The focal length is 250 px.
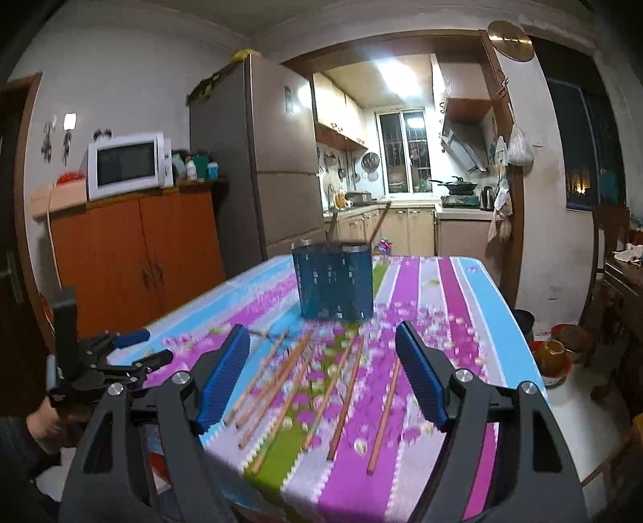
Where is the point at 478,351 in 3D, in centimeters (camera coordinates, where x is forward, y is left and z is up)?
(30.3, -23.5, -12.9)

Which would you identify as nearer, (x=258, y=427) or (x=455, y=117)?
(x=258, y=427)

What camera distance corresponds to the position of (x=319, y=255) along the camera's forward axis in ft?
1.384

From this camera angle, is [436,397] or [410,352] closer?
[436,397]

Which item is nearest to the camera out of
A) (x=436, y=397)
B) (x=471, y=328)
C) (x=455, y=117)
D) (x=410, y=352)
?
(x=436, y=397)

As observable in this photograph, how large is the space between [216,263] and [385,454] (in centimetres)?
119.4

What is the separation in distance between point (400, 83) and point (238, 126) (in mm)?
2396

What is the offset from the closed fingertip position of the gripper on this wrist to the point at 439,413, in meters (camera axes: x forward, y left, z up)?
(-0.067, -0.036, -0.011)

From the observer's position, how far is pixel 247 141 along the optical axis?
1038mm

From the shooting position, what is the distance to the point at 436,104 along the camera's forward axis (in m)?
2.351

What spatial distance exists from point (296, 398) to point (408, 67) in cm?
290.3

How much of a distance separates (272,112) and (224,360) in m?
1.318

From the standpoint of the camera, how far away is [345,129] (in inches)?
100.09

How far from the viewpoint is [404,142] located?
3.273 metres

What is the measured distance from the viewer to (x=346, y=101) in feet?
8.471

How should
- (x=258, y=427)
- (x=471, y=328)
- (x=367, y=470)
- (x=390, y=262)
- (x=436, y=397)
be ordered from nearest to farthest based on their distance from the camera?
(x=436, y=397) < (x=367, y=470) < (x=258, y=427) < (x=471, y=328) < (x=390, y=262)

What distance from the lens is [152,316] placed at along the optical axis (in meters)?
0.857

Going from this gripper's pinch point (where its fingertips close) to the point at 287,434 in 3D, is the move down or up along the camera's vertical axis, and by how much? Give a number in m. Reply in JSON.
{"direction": "down", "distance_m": 0.147}

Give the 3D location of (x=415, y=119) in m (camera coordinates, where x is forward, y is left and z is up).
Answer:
(3.083, -1.407, 2.237)

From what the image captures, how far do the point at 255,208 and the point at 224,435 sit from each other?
1040 millimetres

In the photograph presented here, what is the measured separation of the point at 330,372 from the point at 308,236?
1.159 meters

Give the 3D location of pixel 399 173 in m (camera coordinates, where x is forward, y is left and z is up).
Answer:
(3.491, -1.177, 1.422)

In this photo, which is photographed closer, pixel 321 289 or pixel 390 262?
pixel 321 289

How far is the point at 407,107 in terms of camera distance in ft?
9.839

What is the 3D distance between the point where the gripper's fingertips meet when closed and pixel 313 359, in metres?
0.248

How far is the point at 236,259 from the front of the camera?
128.0 centimetres

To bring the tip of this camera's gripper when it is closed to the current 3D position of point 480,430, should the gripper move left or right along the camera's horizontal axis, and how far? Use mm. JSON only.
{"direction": "right", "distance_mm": 44}
